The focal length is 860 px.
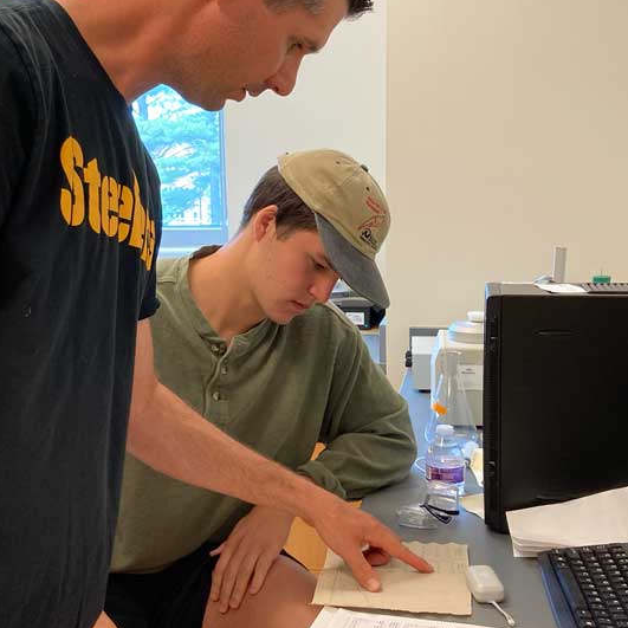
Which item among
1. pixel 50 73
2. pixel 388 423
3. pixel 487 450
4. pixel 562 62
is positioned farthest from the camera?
pixel 562 62

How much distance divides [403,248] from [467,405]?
0.86 metres

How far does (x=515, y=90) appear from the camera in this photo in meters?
2.47

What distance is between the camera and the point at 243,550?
53.5 inches

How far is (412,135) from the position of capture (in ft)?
8.30

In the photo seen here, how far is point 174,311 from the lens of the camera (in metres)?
1.50

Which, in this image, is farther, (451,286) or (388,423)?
(451,286)

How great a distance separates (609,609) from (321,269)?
2.34ft

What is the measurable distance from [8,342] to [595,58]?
83.7 inches

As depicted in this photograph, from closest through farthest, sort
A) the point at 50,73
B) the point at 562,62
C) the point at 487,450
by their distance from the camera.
the point at 50,73 < the point at 487,450 < the point at 562,62

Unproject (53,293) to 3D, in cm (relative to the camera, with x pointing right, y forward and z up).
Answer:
(-23, 77, 2)

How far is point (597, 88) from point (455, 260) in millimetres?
620

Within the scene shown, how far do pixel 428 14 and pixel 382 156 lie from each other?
32.1 inches

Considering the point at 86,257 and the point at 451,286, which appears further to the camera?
the point at 451,286

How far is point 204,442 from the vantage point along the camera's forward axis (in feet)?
4.15

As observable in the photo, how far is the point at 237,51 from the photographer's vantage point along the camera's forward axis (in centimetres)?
93

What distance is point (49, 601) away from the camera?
2.71 feet

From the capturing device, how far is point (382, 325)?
280 cm

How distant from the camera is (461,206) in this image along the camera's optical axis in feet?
8.36

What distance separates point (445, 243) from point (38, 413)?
193cm

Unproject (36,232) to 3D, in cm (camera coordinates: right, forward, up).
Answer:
(-24, 75, 7)

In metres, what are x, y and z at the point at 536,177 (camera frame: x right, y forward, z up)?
(0.64, 2.50, 0.39)

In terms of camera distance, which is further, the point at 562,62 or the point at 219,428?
the point at 562,62
